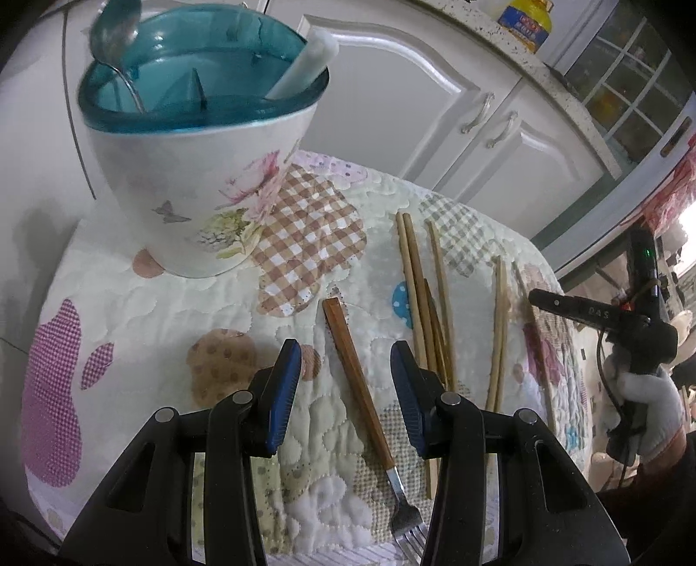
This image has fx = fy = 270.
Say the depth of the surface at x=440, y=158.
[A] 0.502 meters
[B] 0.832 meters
[A]
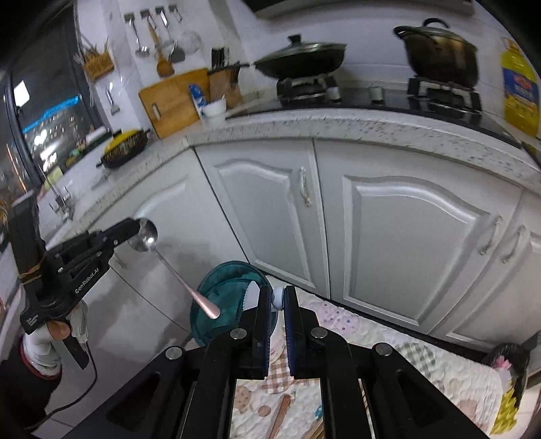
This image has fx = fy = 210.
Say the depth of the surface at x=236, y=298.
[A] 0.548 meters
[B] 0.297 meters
[B]
